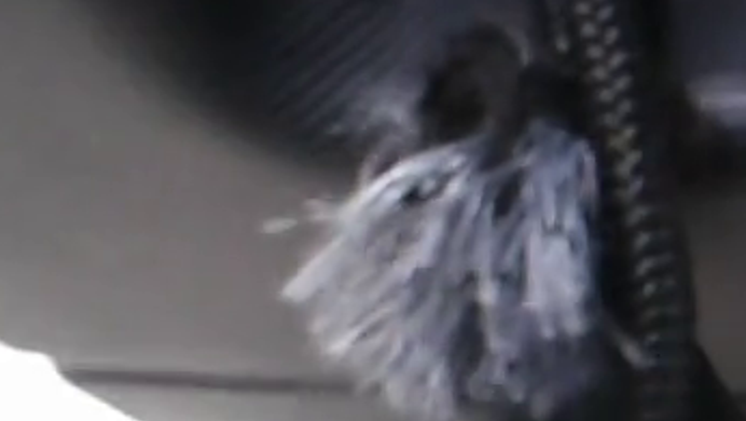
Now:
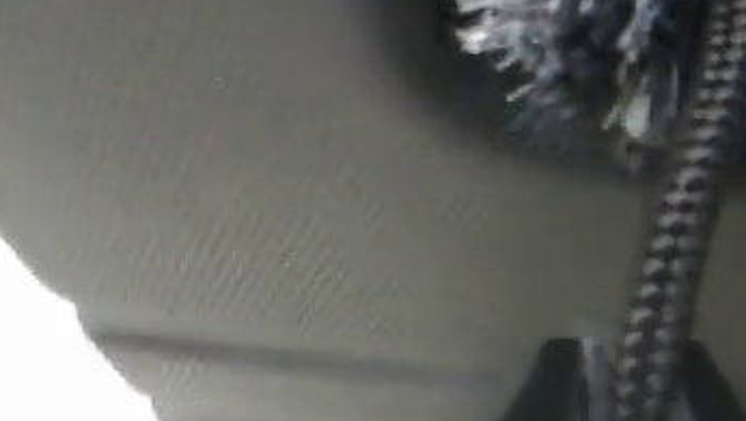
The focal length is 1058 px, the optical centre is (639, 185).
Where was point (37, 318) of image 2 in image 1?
hidden
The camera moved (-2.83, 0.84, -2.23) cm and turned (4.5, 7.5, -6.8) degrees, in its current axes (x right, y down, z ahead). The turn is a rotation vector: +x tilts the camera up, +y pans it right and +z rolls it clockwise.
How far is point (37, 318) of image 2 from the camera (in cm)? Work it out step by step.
Match in image 1: hidden, so can't triangulate
Depth by eye ~ 33.1 cm
